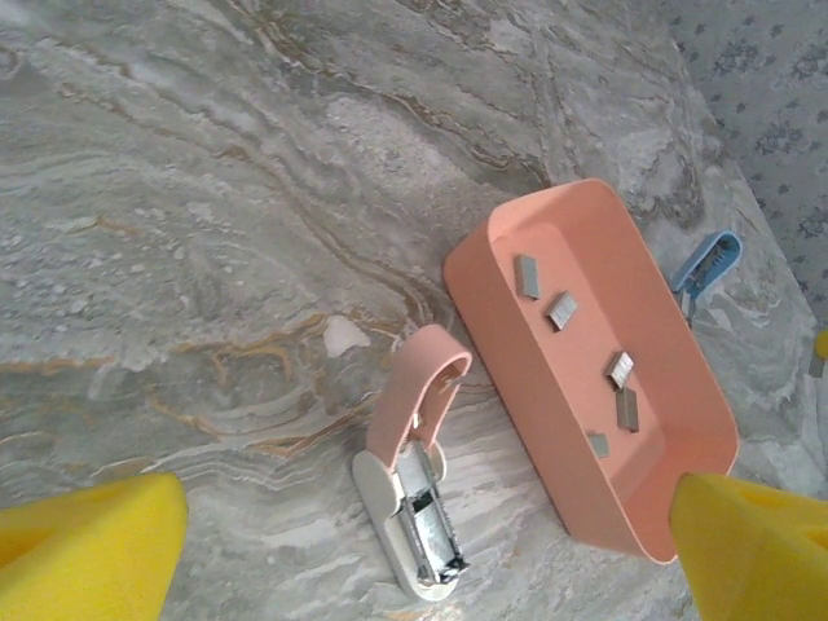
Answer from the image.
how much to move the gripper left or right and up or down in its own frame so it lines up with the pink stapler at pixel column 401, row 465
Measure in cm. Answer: Shift 0.9 cm left and 6.2 cm down.
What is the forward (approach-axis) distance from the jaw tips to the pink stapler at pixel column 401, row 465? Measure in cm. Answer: The pink stapler at pixel column 401, row 465 is 7.8 cm ahead.
